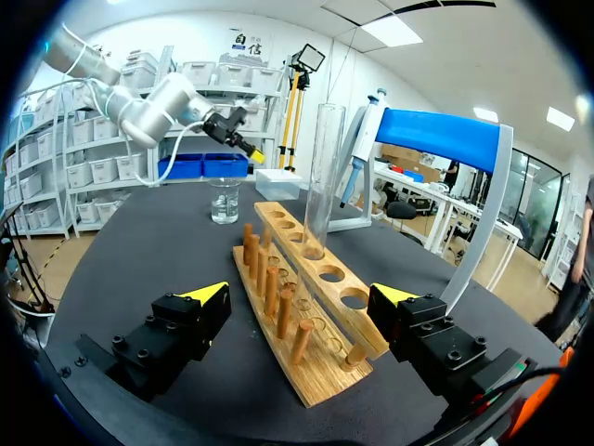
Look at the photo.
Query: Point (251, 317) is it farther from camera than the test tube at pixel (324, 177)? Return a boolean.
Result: True
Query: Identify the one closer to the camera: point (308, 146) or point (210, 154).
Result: Point (210, 154)
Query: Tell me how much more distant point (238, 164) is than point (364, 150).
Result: 1344 millimetres
